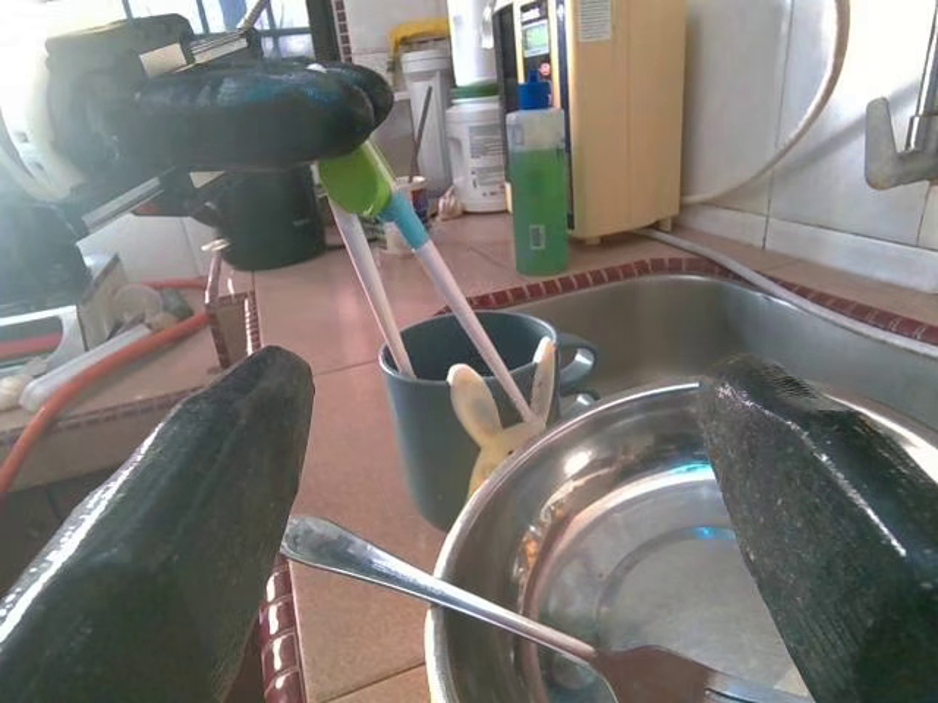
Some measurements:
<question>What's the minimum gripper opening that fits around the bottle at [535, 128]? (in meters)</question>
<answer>I'd estimate 0.060 m.</answer>
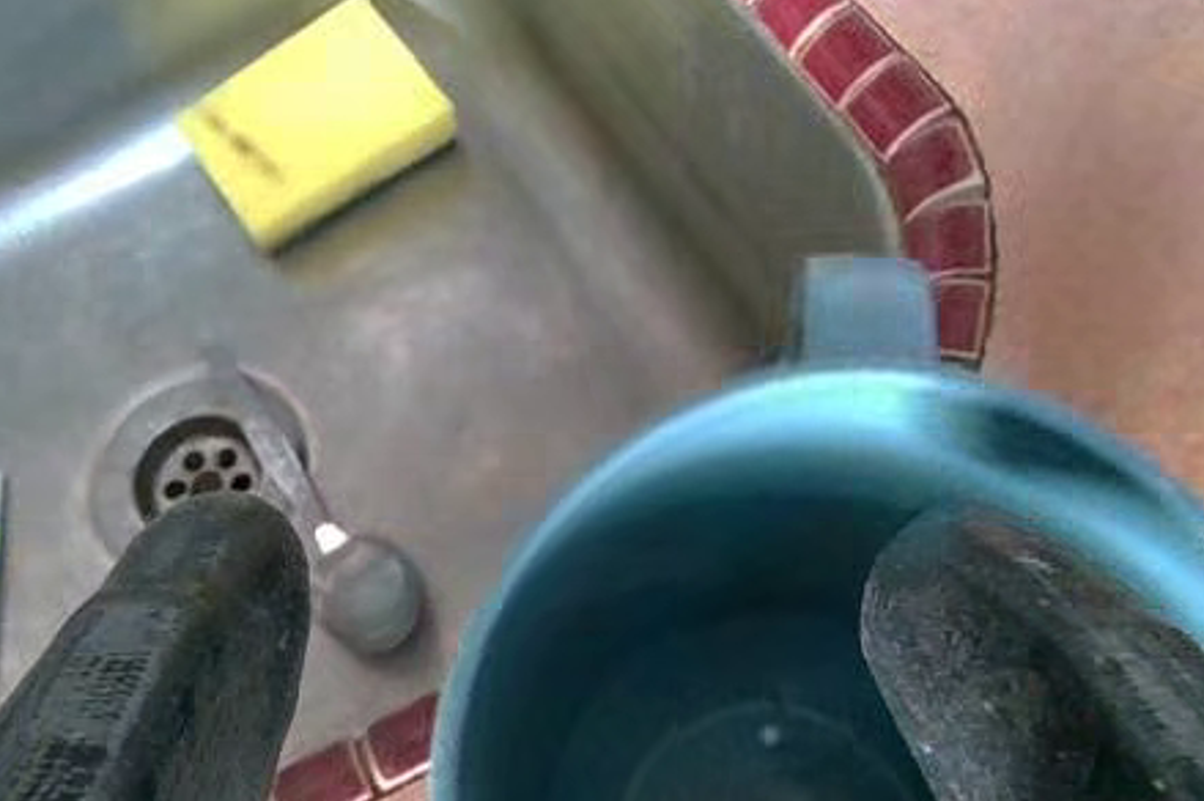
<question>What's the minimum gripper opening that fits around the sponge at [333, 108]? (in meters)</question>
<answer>I'd estimate 0.093 m.</answer>
